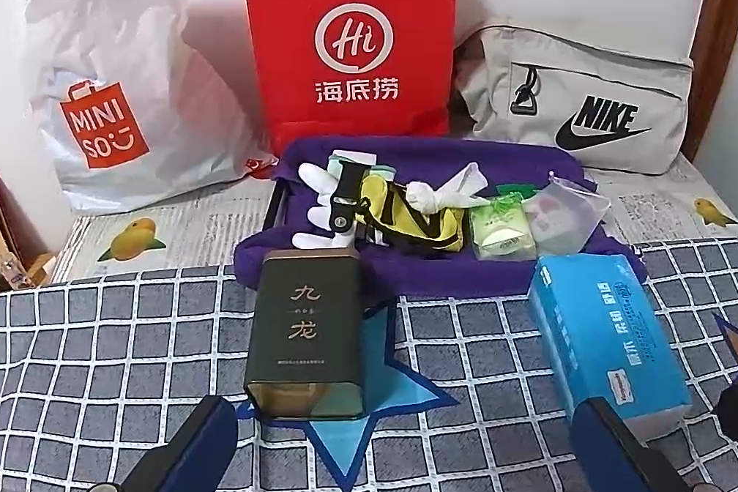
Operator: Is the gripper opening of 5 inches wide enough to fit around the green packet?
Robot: yes
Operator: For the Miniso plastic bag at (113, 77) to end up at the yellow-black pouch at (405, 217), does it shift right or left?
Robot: right
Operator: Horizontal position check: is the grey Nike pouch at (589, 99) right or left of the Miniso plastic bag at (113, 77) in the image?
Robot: right
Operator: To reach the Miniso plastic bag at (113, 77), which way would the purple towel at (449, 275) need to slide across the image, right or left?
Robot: left
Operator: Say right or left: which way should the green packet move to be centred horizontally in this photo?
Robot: left
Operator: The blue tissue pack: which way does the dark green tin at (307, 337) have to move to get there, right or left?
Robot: right
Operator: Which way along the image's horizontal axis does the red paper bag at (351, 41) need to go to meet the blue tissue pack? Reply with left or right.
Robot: right
